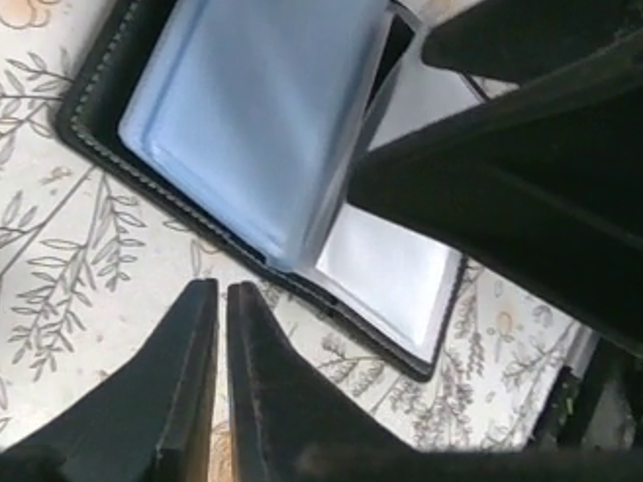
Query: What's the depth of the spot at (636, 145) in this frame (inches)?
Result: 6.8 in.
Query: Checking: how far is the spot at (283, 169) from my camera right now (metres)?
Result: 0.228 m.
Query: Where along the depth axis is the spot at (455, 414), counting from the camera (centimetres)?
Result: 30.7 cm.
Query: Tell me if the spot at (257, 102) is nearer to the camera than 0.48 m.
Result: Yes.
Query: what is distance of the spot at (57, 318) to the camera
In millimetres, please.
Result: 189 mm.
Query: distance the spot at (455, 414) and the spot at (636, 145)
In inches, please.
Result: 6.2 in.
